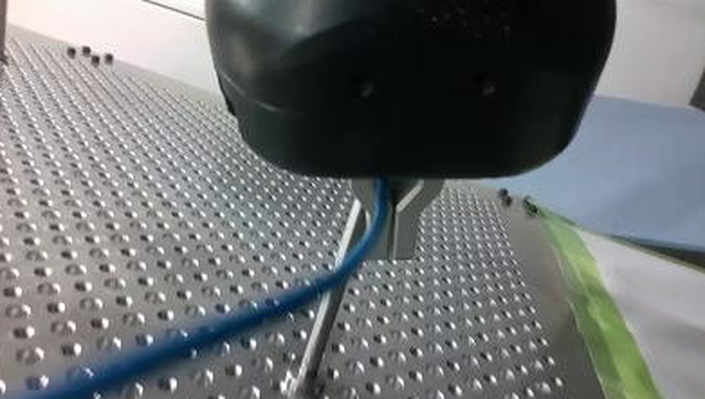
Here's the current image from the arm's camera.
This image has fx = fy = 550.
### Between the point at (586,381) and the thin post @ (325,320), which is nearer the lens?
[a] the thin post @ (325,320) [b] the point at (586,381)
a

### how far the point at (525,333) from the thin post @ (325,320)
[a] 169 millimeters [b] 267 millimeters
a

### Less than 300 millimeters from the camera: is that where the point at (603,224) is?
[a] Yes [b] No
b

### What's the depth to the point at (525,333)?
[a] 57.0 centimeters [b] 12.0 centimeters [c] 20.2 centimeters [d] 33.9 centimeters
d

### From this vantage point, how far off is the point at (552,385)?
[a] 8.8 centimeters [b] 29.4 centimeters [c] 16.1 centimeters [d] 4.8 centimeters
b

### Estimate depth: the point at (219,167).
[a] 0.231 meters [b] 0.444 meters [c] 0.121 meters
b

